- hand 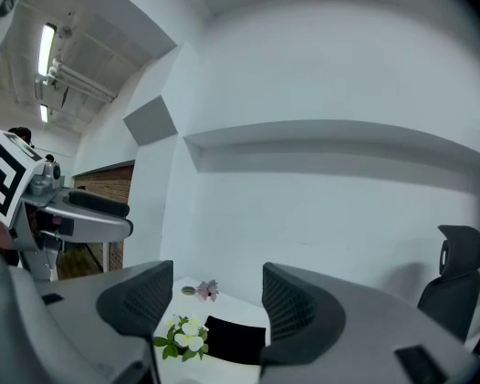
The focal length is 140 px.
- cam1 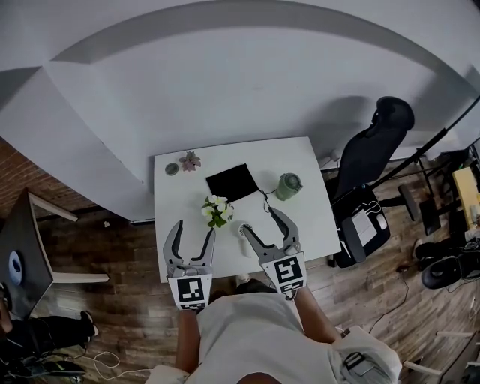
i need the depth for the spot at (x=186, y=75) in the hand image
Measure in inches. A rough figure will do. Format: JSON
{"answer_in": 23}
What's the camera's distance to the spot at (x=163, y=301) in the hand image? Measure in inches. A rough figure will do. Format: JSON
{"answer_in": 3}
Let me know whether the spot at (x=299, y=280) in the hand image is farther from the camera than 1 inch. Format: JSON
{"answer": true}
